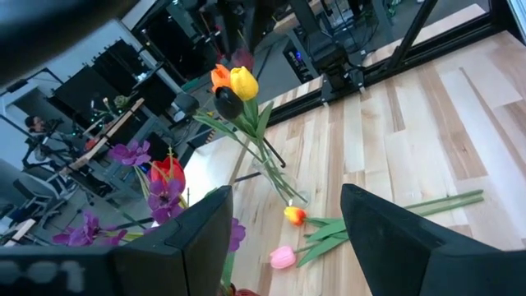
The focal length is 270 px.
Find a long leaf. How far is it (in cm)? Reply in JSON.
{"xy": [325, 246], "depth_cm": 44.8}
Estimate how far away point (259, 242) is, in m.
0.551
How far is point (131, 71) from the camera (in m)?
4.062
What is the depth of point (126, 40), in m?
4.209
